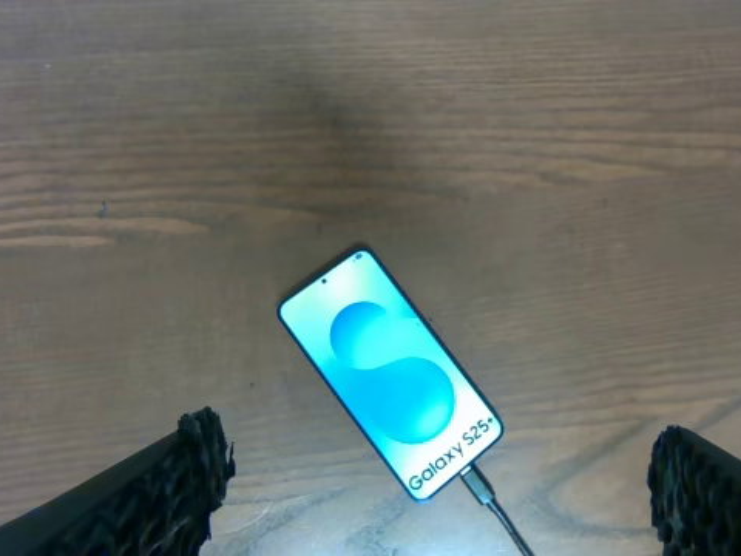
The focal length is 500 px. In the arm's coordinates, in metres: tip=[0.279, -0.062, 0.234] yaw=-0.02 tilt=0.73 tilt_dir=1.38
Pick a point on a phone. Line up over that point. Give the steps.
Phone: pixel (423, 414)
Spot straight below the gripper: (382, 423)
Error right in the image ≈ 0.026 m
Error up in the image ≈ 0.006 m
Image right, in the arm's axes = (cos(yaw), sin(yaw)) = (cos(-0.02), sin(-0.02)) = (1.000, -0.020)
Image up, in the arm's axes = (-sin(yaw), cos(yaw)) = (0.020, 1.000)
Move = error right * image right + error up * image up = 0.026 * (1.000, -0.020) + 0.006 * (0.020, 1.000) = (0.026, 0.005) m
New position = tip + move = (0.279, -0.062) + (0.026, 0.005) = (0.305, -0.057) m
Length of the move = sqrt(0.026^2 + 0.005^2) = 0.026 m
Lined up before the move (within 0.02 m)? 0.026 >= 0.02, so no
